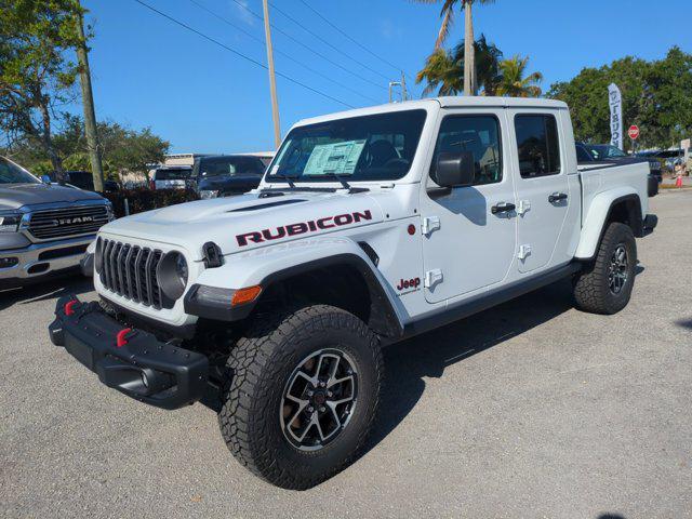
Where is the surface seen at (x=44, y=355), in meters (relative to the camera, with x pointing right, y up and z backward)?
(-2.57, -0.82, -4.36)

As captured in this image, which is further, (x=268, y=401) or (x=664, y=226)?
(x=664, y=226)

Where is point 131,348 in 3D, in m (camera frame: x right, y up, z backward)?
(-1.00, -0.41, -2.37)

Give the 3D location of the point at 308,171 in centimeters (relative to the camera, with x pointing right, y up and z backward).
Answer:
(-27, 64, -369)

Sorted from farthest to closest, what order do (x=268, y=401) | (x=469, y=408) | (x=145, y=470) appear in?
(x=469, y=408)
(x=145, y=470)
(x=268, y=401)

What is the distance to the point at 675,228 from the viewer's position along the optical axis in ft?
32.5

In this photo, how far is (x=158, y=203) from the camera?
1024 centimetres

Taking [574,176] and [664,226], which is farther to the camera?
[664,226]

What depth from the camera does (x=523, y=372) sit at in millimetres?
3705

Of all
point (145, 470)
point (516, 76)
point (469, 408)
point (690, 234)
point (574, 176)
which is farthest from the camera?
point (516, 76)

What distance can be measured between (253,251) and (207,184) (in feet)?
26.2

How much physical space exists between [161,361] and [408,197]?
1.61 meters

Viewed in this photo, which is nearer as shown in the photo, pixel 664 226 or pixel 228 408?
pixel 228 408

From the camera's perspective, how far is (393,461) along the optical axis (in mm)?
2729

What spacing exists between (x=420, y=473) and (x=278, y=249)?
1353 millimetres

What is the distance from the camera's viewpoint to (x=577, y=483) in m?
2.48

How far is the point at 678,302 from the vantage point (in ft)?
17.0

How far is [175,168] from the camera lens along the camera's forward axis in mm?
20359

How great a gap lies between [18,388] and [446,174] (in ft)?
11.1

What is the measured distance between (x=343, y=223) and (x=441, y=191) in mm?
744

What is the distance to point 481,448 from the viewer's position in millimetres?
2814

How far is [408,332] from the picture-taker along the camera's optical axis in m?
2.98

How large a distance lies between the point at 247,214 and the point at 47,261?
430 centimetres
